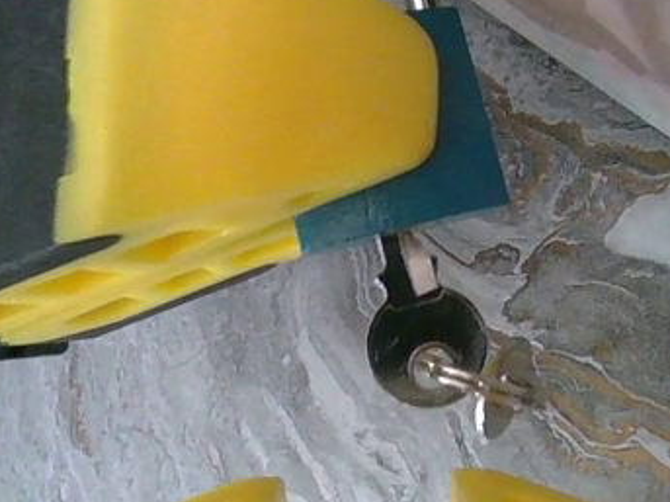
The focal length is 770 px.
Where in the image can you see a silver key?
(420, 338)

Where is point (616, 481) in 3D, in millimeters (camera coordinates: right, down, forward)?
(48, 39, 130)

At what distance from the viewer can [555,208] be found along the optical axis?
0.485 feet

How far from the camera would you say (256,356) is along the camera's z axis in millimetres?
186

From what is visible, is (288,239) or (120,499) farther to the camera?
(120,499)

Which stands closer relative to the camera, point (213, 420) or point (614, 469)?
point (614, 469)

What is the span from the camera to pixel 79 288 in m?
0.082

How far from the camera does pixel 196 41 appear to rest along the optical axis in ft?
0.225

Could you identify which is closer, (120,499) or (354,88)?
(354,88)

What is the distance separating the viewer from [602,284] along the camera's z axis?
139mm

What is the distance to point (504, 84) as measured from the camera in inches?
6.35

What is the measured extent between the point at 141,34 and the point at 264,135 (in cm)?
1.4

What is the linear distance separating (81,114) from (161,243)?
0.056ft

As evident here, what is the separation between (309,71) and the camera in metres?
0.073

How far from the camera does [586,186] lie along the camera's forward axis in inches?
5.70

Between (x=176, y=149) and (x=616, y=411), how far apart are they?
3.83 inches

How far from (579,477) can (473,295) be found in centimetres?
4.0

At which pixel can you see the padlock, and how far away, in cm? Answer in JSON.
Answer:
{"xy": [440, 163], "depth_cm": 8.4}

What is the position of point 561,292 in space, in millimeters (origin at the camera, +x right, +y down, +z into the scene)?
(43, 8, 143)
